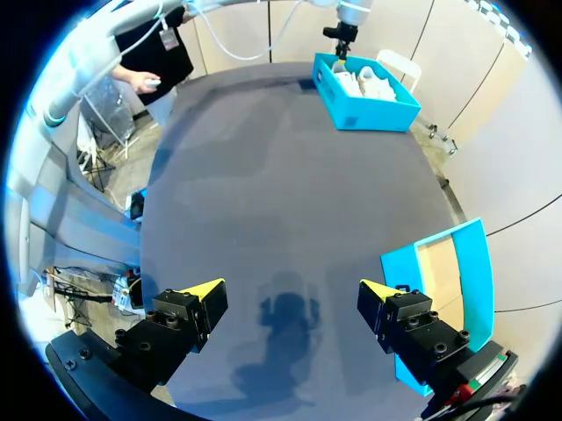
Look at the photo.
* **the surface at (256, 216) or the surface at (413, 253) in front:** the surface at (413, 253)
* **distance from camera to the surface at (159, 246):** 40 centimeters
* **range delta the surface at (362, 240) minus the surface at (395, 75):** -100 centimeters
